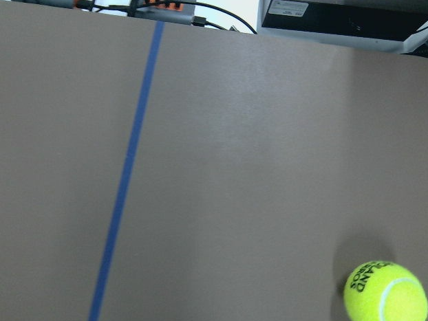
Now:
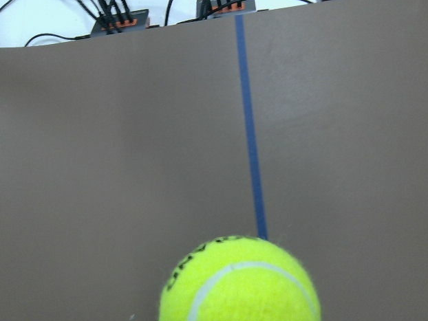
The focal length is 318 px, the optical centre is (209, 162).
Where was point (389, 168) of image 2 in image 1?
[238, 221]
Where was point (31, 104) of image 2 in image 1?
out of view
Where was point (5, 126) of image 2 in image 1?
out of view
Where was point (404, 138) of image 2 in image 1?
[262, 195]
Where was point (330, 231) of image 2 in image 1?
[163, 270]
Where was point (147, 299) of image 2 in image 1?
out of view
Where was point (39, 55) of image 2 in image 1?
out of view
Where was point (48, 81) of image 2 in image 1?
out of view
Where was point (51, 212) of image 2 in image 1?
out of view
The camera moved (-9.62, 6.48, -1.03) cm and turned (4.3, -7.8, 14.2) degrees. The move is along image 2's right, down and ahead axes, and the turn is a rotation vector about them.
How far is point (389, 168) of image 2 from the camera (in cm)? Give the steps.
Match in image 1: (238, 221)
Lens distortion: small
Corrected for the turn = (238, 221) rotated by (-4.3, 7.8, -14.2) degrees = (300, 233)
Shift in x = 300 - 389 = -89 px
Pixels from centre = 300 - 209 = 91 px
Depth = (focal length * move right - pixels from centre * move ahead) / shift = (318 * (-9.62) - 91 * (-1.03)) / (-89) = (-3059.16 - (-93.73)) / (-89) = -2965.43 / (-89) = 33.3 cm
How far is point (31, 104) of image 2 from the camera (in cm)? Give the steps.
Match in image 1: out of view, so can't triangulate
Estimated depth ~ 41.5 cm
